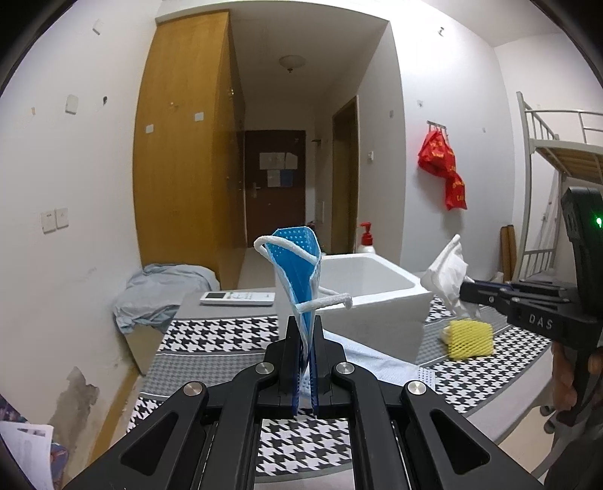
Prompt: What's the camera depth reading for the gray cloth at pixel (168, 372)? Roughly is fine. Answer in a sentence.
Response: The distance from the camera to the gray cloth at pixel (168, 372) is 0.31 m.

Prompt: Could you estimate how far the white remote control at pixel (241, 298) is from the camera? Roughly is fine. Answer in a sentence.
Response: From the look of it, the white remote control at pixel (241, 298) is 0.56 m from the camera.

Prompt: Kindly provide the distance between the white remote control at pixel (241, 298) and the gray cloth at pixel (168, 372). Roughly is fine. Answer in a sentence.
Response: The estimated distance from the gray cloth at pixel (168, 372) to the white remote control at pixel (241, 298) is 0.28 m.

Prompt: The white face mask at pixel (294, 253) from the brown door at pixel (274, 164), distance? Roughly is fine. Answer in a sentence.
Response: The straight-line distance between the white face mask at pixel (294, 253) and the brown door at pixel (274, 164) is 3.99 m.

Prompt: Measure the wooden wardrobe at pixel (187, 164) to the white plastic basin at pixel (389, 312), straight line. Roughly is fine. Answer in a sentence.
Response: A string stretched from the wooden wardrobe at pixel (187, 164) to the white plastic basin at pixel (389, 312) would measure 1.45 m.

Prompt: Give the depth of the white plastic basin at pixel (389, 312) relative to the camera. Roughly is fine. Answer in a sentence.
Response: The camera is separated from the white plastic basin at pixel (389, 312) by 0.24 m.

